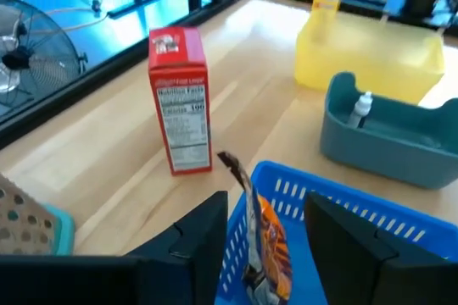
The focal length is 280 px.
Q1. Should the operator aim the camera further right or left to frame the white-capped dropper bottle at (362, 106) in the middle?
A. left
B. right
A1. B

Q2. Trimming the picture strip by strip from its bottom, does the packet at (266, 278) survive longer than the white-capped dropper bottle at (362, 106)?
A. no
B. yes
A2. A

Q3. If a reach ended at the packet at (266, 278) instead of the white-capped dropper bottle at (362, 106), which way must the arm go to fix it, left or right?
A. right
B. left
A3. A

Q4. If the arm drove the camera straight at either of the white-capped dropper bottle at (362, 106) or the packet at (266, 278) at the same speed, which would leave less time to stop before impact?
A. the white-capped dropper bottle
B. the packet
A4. B

